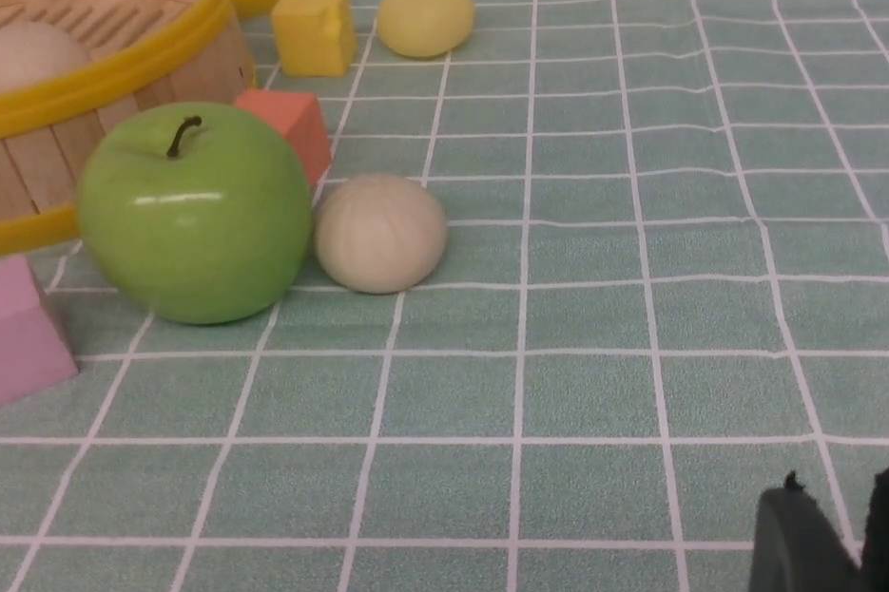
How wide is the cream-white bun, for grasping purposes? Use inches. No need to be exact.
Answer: 2 inches
